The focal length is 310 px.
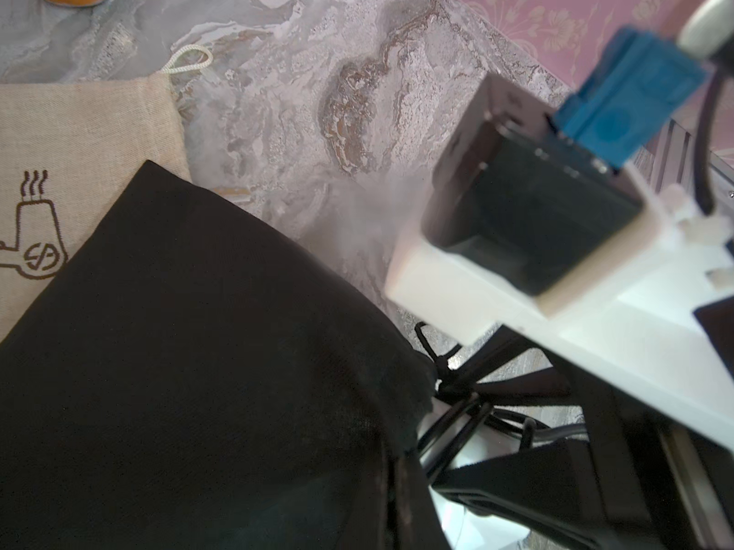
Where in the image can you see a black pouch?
[194,357]

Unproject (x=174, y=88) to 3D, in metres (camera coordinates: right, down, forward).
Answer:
(-0.154, -0.142, 0.262)

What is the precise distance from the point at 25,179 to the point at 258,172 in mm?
149

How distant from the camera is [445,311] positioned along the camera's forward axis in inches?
2.50

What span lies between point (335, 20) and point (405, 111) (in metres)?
0.11

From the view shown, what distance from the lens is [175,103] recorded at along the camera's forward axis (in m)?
0.26

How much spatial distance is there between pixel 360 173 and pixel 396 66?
119 mm

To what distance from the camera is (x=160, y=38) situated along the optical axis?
266 millimetres

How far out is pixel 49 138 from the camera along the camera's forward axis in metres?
0.24

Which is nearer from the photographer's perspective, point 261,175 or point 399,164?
point 261,175

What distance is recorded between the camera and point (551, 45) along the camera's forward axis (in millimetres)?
390

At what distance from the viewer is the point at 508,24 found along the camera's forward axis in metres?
0.40

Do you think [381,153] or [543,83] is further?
[543,83]

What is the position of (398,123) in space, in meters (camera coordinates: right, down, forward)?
(0.032, -0.140, 0.299)

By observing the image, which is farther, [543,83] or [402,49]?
[543,83]

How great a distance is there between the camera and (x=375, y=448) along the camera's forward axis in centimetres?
8.5

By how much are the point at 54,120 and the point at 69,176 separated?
4.1 centimetres

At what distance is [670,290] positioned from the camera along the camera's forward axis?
0.08m
